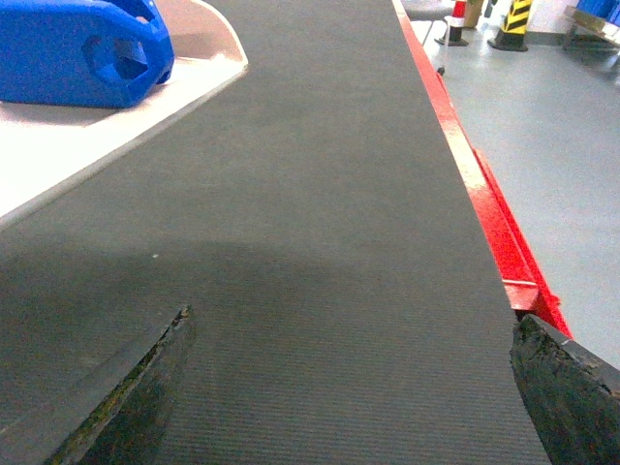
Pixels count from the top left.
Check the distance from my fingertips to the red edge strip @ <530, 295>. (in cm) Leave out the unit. 26.8
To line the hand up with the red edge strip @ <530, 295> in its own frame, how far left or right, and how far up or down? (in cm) right: 16.1, then down: 12.5
